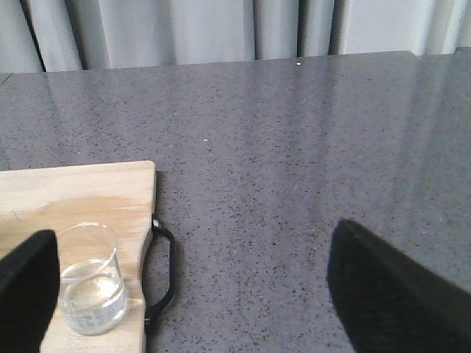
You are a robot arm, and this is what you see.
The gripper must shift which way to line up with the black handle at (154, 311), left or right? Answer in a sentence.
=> The black handle at (154, 311) lies to the gripper's left.
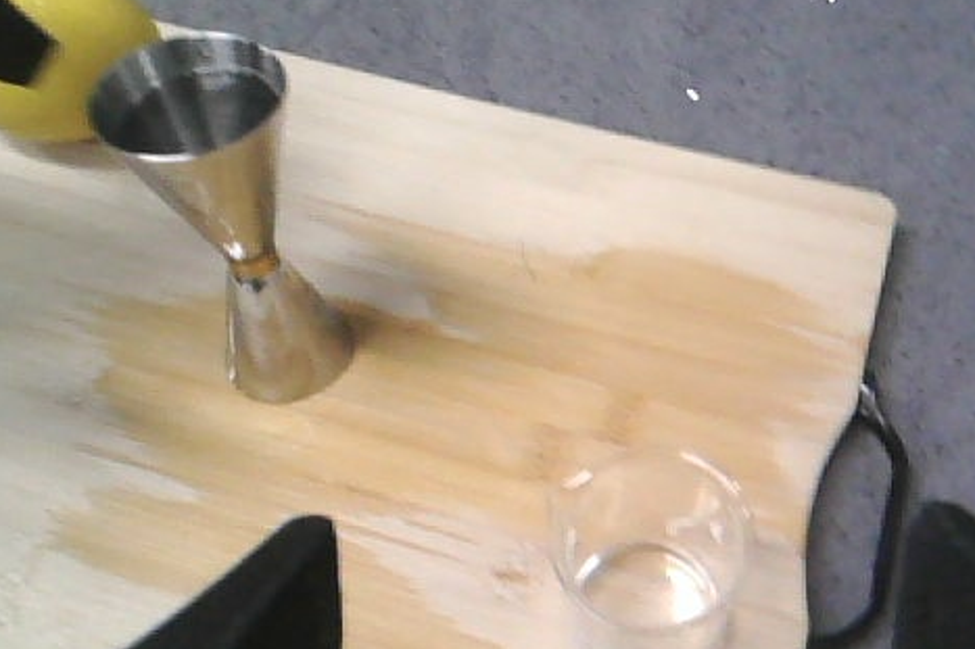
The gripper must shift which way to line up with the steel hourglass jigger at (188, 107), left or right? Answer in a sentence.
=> The steel hourglass jigger at (188, 107) lies to the gripper's left.
